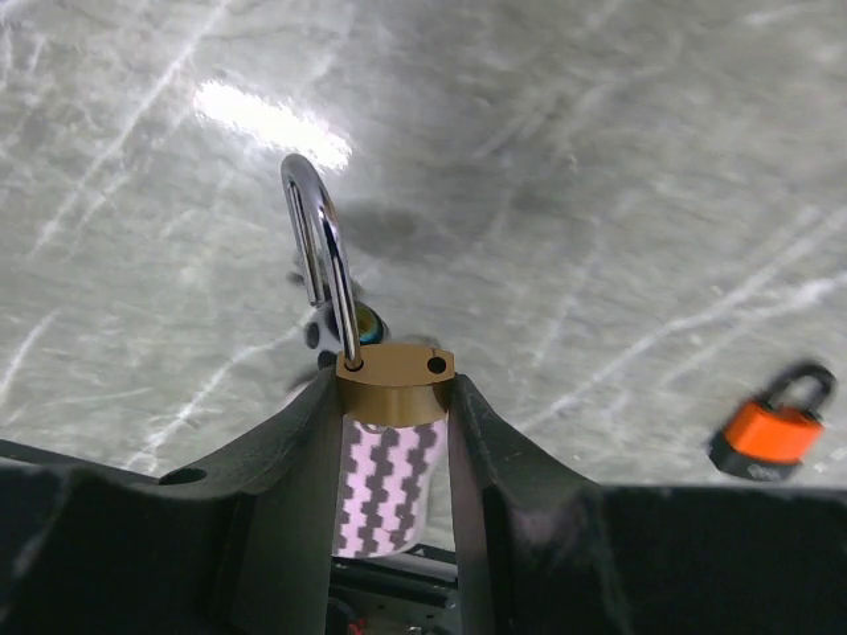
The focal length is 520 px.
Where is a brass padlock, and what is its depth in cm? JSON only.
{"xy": [392, 384], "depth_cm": 13.0}
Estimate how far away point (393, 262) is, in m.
0.232
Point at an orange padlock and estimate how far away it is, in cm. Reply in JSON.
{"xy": [769, 435], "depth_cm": 27.4}
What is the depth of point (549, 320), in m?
0.252
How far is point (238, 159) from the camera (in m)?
0.204
